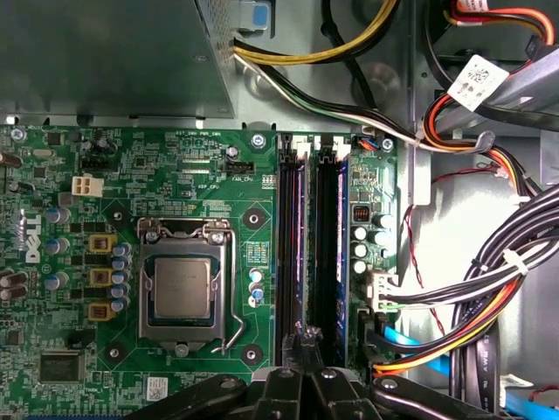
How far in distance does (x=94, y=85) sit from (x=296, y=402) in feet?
0.507

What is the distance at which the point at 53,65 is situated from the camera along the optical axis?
0.444ft

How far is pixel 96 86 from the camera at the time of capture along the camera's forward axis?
0.158 m

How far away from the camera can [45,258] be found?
190 millimetres

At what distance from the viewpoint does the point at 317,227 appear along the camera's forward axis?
0.616 ft

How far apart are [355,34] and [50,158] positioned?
19.1 centimetres

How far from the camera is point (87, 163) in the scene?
0.186m

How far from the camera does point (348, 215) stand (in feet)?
0.564

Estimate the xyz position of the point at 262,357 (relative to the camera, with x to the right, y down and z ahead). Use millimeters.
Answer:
(-9, 79, 192)

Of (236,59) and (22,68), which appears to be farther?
(236,59)

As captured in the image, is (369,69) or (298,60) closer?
(298,60)

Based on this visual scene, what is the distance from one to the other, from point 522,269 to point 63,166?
0.757 ft

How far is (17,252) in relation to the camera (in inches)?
7.46

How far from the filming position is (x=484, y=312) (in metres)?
0.144

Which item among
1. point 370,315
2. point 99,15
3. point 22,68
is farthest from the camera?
point 370,315

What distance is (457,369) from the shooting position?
0.491 ft

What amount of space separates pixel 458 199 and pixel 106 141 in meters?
0.206

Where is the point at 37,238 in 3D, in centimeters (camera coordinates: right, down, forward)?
(-13.3, 1.3, 19.0)

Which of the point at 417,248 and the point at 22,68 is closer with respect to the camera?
the point at 22,68

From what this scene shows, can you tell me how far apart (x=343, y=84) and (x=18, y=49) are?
0.517 ft

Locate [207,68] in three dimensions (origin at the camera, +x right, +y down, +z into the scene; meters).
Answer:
(-0.028, -0.058, 0.137)

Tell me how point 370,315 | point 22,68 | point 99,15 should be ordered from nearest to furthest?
point 99,15 < point 22,68 < point 370,315
